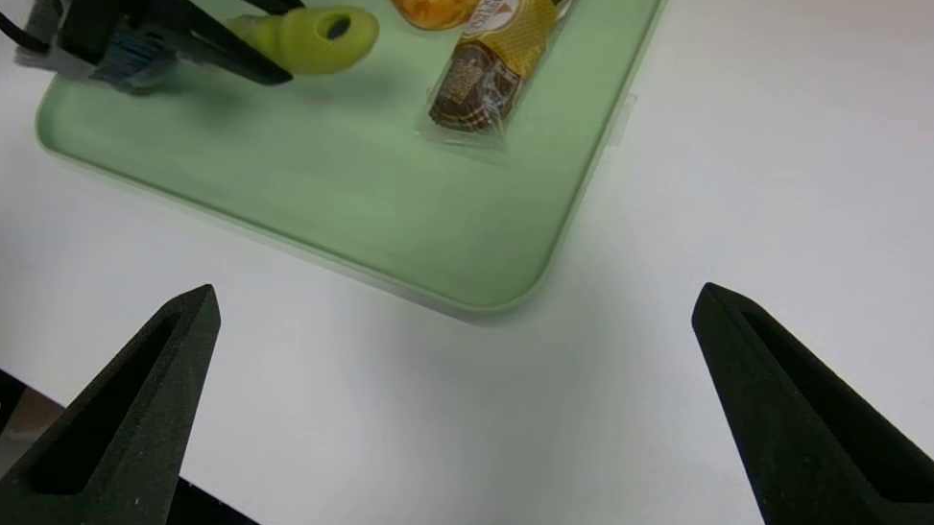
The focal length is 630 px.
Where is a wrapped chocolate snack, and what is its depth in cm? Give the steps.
Position in the image: (491, 59)
Edges: (461, 36), (535, 71)
Span in the image = sqrt((535 - 461)**2 + (71 - 36)**2) = 82 px
Physical span ~ 4.4 cm
Depth = focal length * physical span / span in the image = 630 * 4.4 / 82 = 33.8 cm
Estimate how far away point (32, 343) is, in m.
0.403
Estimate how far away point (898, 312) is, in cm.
26.3
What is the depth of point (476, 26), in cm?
31.5
